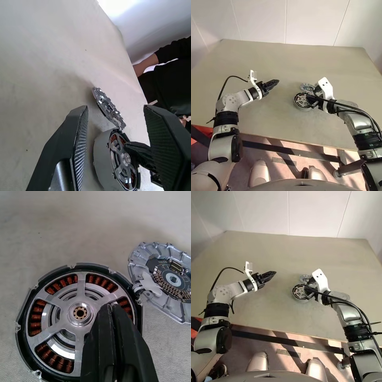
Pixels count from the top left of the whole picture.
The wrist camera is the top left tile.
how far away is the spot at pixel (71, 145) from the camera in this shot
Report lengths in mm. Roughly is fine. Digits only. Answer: 65
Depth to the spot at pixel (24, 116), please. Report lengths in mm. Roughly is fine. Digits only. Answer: 142
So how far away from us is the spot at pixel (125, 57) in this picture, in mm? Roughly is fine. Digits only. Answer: 690
